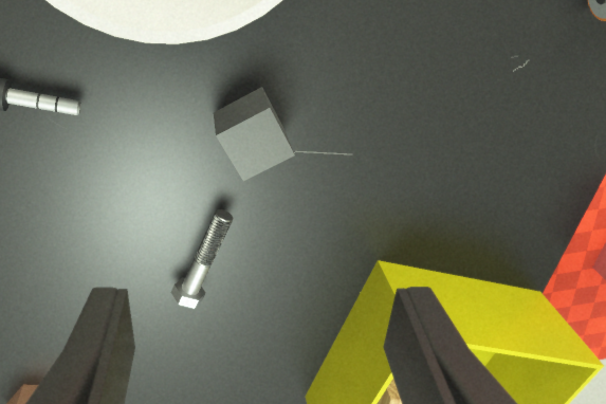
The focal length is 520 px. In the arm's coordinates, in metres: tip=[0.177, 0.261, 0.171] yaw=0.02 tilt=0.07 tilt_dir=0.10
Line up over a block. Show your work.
Block: pixel (252, 134)
Where the gripper would land: (232, 148)
Offset right in the image ~ 0.008 m
Offset up in the image ~ 0.006 m
Image right, in the arm's axes = (cos(yaw), sin(yaw)) = (cos(0.02), sin(0.02)) = (1.000, 0.020)
Image up, in the arm's axes = (-sin(yaw), cos(yaw)) = (-0.020, 1.000)
Move = offset right * image right + offset up * image up = 0.008 * (1.000, 0.020) + 0.006 * (-0.020, 1.000) = (0.008, 0.006) m
Target = tip + move = (0.177, 0.261) + (0.008, 0.006) = (0.185, 0.267) m
Length of the move = sqrt(0.008**2 + 0.006**2) = 0.010 m
Lined up to begin with (within 0.02 m)? 0.010 < 0.02, so yes
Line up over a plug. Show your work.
Plug: pixel (2, 94)
Where the gripper would land: (232, 148)
Offset right in the image ~ -0.093 m
Offset up in the image ~ 0.022 m
Image right, in the arm's axes = (cos(yaw), sin(yaw)) = (cos(0.02), sin(0.02)) = (1.000, 0.020)
Image up, in the arm's axes = (-sin(yaw), cos(yaw)) = (-0.020, 1.000)
Move = offset right * image right + offset up * image up = -0.093 * (1.000, 0.020) + 0.022 * (-0.020, 1.000) = (-0.093, 0.020) m
Target = tip + move = (0.177, 0.261) + (-0.093, 0.020) = (0.084, 0.281) m
Length of the move = sqrt((-0.093)**2 + 0.020**2) = 0.095 m
Lined up to begin with (within 0.02 m)? 0.095 >= 0.02, so no
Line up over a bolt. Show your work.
Bolt: pixel (202, 261)
Where the gripper would land: (232, 148)
Offset right in the image ~ -0.014 m
Offset up in the image ~ -0.070 m
Image right, in the arm's axes = (cos(yaw), sin(yaw)) = (cos(0.02), sin(0.02)) = (1.000, 0.020)
Image up, in the arm's axes = (-sin(yaw), cos(yaw)) = (-0.020, 1.000)
Move = offset right * image right + offset up * image up = -0.014 * (1.000, 0.020) + (-0.070) * (-0.020, 1.000) = (-0.013, -0.070) m
Target = tip + move = (0.177, 0.261) + (-0.013, -0.070) = (0.164, 0.191) m
Length of the move = sqrt((-0.013)**2 + (-0.070)**2) = 0.071 m
Lined up to begin with (within 0.02 m)? 0.071 >= 0.02, so no
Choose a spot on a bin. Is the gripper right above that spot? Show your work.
Bin: pixel (480, 326)
Where the gripper would land: (232, 148)
Offset right in the image ~ 0.124 m
Offset up in the image ~ -0.096 m
Image right, in the arm's axes = (cos(yaw), sin(yaw)) = (cos(0.02), sin(0.02)) = (1.000, 0.020)
Image up, in the arm's axes = (-sin(yaw), cos(yaw)) = (-0.020, 1.000)
Move = offset right * image right + offset up * image up = 0.124 * (1.000, 0.020) + (-0.096) * (-0.020, 1.000) = (0.126, -0.094) m
Target = tip + move = (0.177, 0.261) + (0.126, -0.094) = (0.303, 0.167) m
Length of the move = sqrt(0.126**2 + (-0.094)**2) = 0.157 m
Lined up (within 0.02 m)? 0.157 >= 0.02, so no
